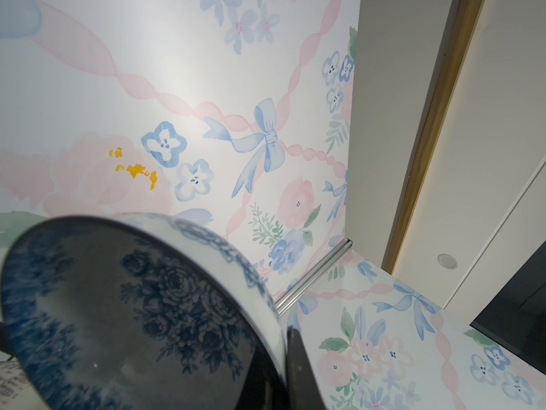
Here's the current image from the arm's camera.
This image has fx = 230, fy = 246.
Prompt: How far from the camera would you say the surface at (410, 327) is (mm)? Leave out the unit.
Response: 670

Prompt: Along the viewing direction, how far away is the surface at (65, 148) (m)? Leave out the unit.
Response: 0.28

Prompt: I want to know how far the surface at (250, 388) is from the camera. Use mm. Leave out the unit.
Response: 64

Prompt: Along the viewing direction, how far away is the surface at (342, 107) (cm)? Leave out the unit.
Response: 57

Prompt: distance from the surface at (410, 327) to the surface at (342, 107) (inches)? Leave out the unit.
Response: 25

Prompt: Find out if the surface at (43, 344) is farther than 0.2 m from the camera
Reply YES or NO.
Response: NO.

